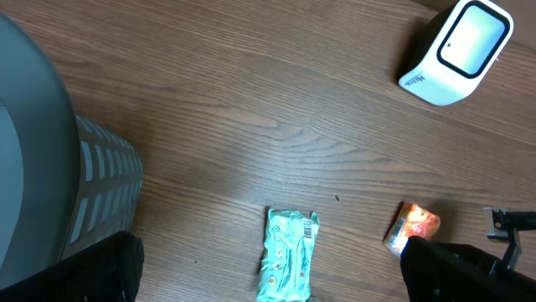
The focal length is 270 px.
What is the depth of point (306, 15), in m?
0.409
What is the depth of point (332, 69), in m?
0.413
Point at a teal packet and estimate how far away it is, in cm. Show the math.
Position in the image: (291, 227)
Edges: (264, 254), (310, 259)
Apparent span = sqrt((310 - 264)^2 + (259 - 254)^2) = 46 px
Physical span: about 6.4 cm
Distance = focal length * physical span / apparent span = 270 * 6.4 / 46 = 37.6 cm
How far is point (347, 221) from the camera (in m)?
0.409
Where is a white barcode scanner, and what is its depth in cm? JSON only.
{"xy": [467, 33], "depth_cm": 35.6}
